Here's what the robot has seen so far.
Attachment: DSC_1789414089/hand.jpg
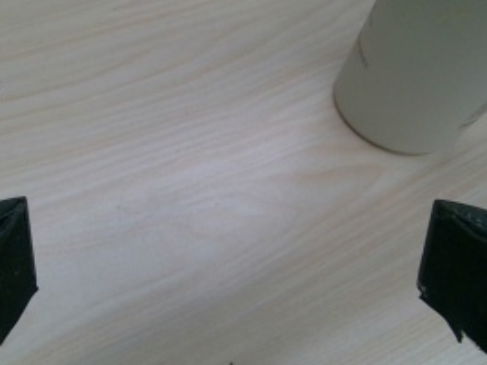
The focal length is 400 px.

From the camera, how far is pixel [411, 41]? 19.6 cm
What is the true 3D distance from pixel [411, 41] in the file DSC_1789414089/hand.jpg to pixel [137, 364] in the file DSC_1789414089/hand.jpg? 19.4 cm
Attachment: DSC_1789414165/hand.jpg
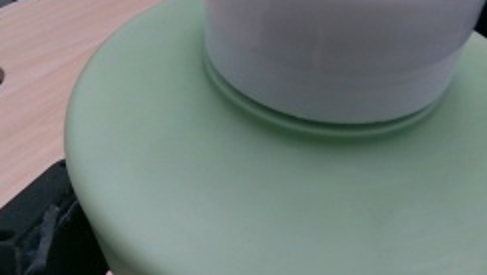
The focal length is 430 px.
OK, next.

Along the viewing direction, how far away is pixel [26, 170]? 29.1 cm
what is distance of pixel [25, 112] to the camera 33.2 cm
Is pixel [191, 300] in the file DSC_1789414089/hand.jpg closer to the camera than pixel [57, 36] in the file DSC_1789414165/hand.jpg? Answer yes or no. Yes
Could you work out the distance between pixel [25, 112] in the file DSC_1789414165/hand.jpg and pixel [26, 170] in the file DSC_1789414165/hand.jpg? 6.1 cm
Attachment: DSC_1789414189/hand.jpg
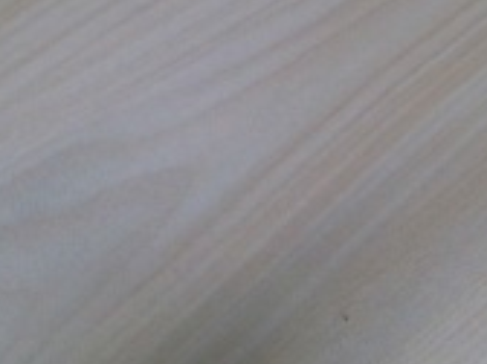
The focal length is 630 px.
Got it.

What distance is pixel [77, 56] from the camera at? 19.9 cm
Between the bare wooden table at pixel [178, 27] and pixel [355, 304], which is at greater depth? The bare wooden table at pixel [178, 27]
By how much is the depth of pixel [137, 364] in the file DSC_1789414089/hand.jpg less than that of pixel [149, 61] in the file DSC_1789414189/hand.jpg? 3.4 cm
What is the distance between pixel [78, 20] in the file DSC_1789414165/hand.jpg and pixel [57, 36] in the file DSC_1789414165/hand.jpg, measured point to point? 3.1 cm
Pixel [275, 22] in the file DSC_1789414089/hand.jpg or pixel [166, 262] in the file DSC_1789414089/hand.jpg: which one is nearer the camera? Pixel [166, 262] in the file DSC_1789414089/hand.jpg
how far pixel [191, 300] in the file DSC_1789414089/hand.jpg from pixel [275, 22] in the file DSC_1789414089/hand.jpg 20.6 cm
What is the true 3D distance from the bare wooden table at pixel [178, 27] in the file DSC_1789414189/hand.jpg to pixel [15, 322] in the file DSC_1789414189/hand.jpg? 10.6 cm
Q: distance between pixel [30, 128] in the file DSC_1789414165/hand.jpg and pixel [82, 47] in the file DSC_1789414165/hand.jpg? 10.6 cm
